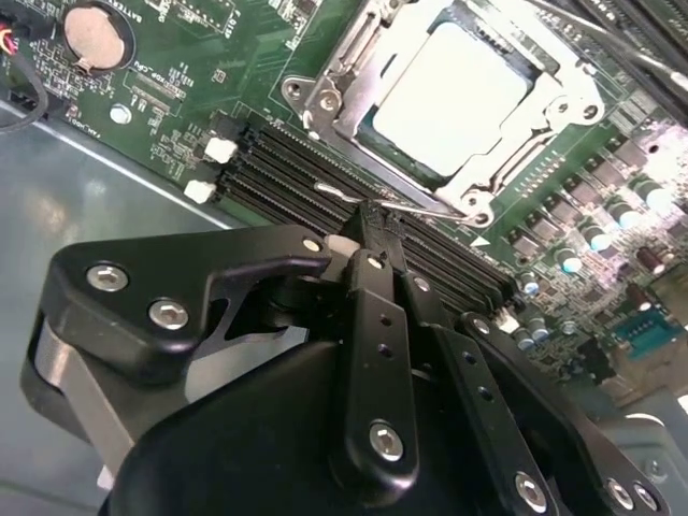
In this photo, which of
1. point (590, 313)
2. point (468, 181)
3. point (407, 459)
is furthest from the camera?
point (590, 313)

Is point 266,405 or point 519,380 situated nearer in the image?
point 266,405

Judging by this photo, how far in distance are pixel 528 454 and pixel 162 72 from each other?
6.45 inches

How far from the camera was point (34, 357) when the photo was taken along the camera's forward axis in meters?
0.075

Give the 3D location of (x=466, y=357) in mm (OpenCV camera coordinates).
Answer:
(28, 22, 94)

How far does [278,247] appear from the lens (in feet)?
0.337

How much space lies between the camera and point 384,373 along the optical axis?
0.249 ft

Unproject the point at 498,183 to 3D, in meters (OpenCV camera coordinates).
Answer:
(0.062, -0.029, 0.169)

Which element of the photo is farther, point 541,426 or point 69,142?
point 69,142

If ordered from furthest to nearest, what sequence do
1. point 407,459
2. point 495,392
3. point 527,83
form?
point 527,83 → point 495,392 → point 407,459

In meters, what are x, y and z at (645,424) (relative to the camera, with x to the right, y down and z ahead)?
(0.138, 0.076, 0.191)

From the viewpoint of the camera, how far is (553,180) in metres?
0.172

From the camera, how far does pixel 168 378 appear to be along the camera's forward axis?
69mm

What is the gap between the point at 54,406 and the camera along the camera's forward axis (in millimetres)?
76

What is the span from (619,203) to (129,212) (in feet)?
0.665

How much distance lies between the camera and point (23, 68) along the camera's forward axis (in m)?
0.141

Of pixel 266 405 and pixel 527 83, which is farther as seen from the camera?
pixel 527 83

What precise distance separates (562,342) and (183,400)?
0.214 meters

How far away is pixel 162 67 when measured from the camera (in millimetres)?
155

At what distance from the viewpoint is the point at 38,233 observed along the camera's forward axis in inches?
7.57

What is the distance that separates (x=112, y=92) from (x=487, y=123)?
141mm

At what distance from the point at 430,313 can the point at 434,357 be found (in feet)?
0.062
